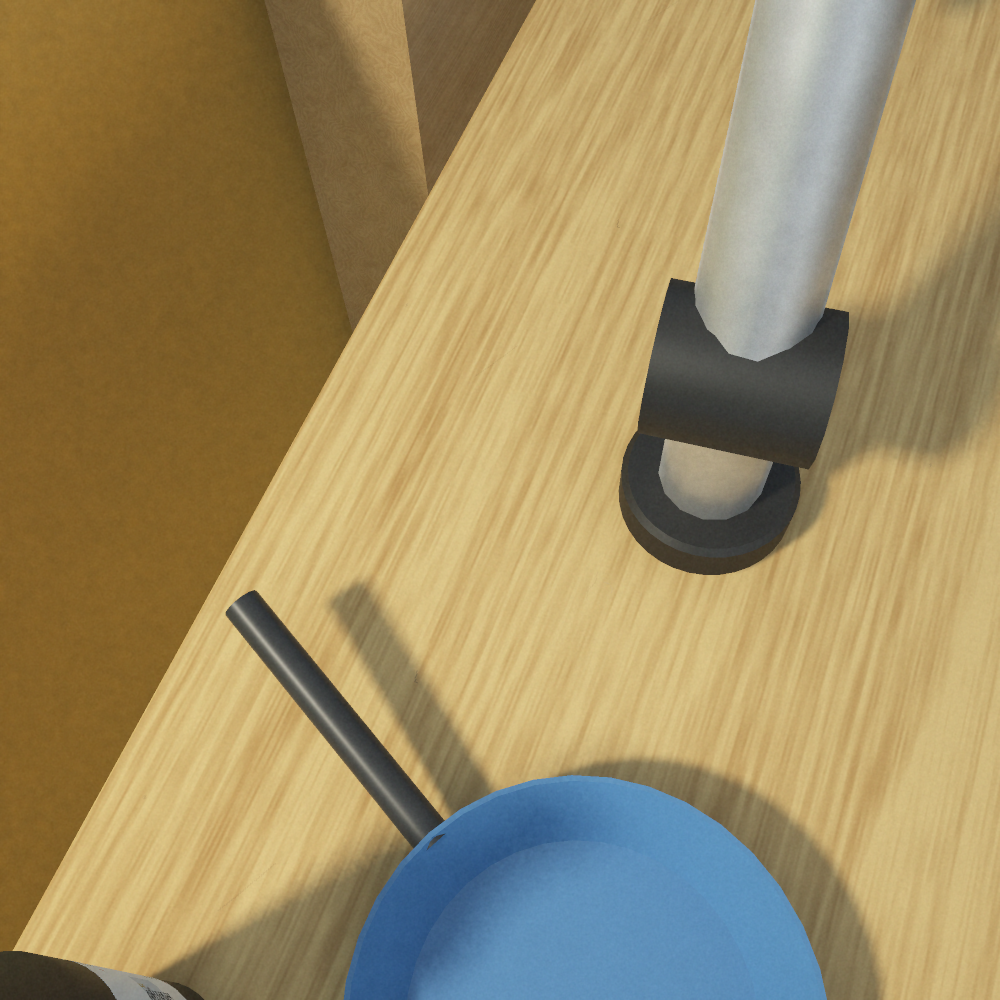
- how far apart the surface at 858,223 and the surface at 50,261
Reply in plain English.
- I get 58.5 cm.
- From where this photo was taken, how far away is the surface at 61,934? Reply in plain English.
- About 60.8 cm.
- How far does the surface at 858,223 lie from the point of view of this shot? Reply in plain English.
- Roughly 81.5 cm.
- Can you measure the surface at 732,970 to the surface at 518,853? Reply in plain English.
- roughly 12.9 cm
- Does the surface at 732,970 sit beyond the 120 cm mark from the camera?
- no
- If I'm looking through this camera, how far away is the surface at 50,261? Reply in plain English.
- The camera is 76.7 cm from the surface at 50,261.
- How far does the camera sit from the surface at 189,936? Reply in plain English.
- About 60.5 cm from the camera.
- Between the surface at 693,271 and the surface at 189,936, how far is it? Reply in plain English.
- Approximately 55.0 cm.
